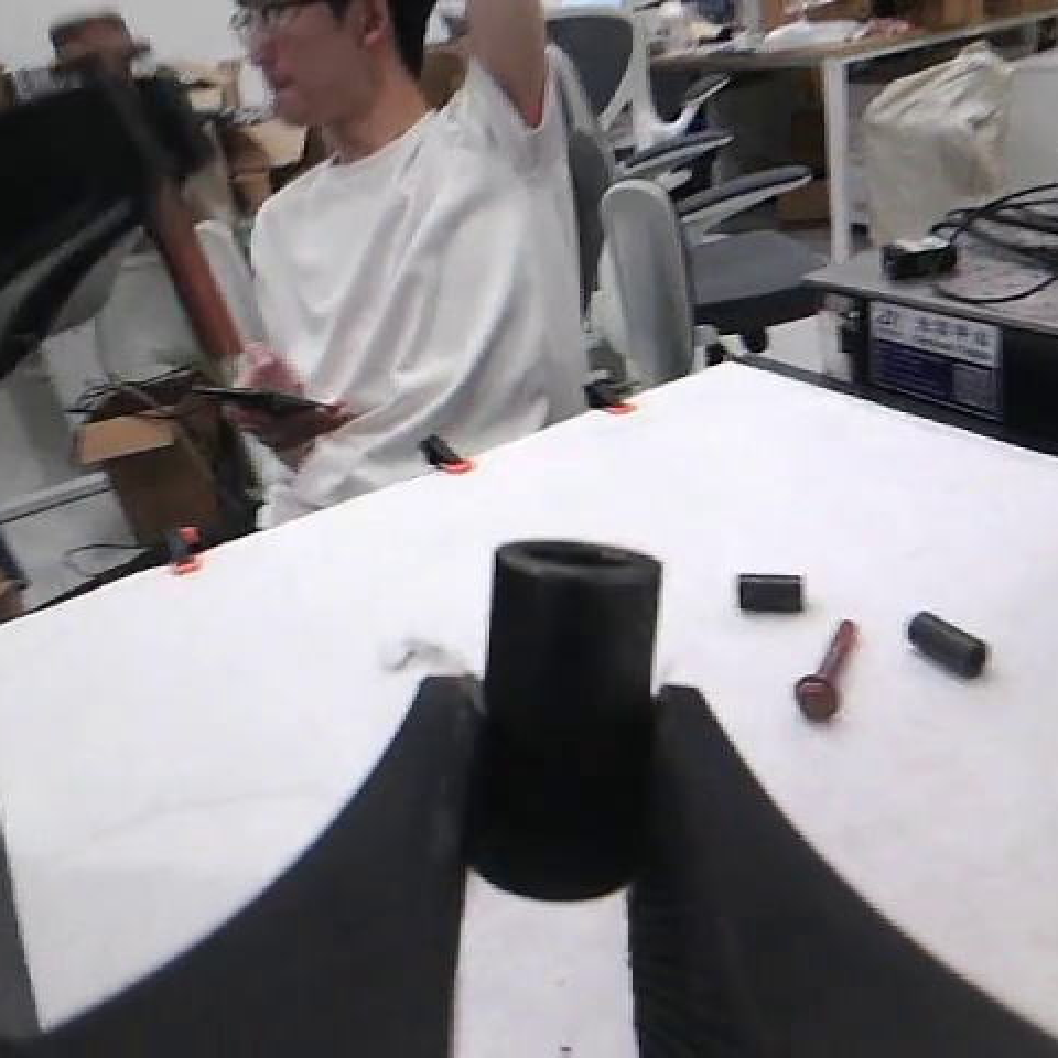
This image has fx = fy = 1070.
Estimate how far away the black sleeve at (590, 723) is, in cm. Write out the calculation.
Real size: about 1.7 cm
Edges: (486, 715), (653, 728)
Size in pixels = sqrt((653 - 486)^2 + (728 - 715)^2) = 168 px
Depth = focal length * real size / size in pixels = 1070 * 1.7 / 168 = 10.8 cm
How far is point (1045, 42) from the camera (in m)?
3.544
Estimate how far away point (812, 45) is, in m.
3.144
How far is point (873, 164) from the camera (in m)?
3.120
